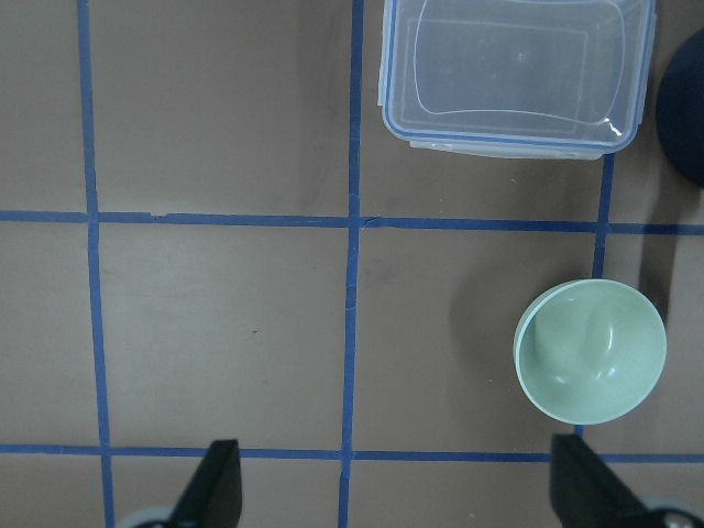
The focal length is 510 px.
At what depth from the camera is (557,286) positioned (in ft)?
1.523

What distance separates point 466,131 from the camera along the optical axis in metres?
0.396

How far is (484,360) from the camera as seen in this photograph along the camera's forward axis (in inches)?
19.97

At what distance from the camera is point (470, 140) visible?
15.62 inches

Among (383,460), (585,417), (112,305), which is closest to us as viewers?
(585,417)

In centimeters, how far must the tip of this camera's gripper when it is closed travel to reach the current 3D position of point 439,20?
33.0

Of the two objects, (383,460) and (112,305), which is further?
(383,460)

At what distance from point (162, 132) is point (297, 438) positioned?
0.323 metres

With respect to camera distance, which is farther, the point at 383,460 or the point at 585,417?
the point at 383,460

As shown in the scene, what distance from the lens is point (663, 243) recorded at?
19.26 inches

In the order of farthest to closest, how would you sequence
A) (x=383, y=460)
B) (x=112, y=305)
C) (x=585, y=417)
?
(x=383, y=460)
(x=112, y=305)
(x=585, y=417)

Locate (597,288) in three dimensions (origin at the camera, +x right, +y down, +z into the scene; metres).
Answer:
(0.218, 0.022, 0.458)

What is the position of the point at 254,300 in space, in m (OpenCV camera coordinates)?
(-0.096, 0.036, 0.494)

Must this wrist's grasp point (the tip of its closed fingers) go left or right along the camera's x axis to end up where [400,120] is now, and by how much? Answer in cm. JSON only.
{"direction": "right", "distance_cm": 2.4}

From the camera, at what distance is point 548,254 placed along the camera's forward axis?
0.490 metres

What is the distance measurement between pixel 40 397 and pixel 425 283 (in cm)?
39.9

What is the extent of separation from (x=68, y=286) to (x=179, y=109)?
0.200 m

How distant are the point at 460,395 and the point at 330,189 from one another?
241 mm

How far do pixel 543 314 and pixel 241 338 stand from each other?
294 mm

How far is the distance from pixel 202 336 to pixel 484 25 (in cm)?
36.9

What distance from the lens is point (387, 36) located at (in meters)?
0.382

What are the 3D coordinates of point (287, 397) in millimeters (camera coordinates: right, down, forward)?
(-67, 134, 511)

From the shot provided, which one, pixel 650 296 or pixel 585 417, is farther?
pixel 650 296

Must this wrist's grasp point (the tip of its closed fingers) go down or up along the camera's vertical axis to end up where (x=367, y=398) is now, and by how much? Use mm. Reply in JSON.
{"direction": "down", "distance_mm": 77}

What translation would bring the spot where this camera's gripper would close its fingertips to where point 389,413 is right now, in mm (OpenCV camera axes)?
(24, 93, 356)

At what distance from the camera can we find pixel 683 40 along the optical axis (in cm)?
45.7

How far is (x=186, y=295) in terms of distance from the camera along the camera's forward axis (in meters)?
0.492
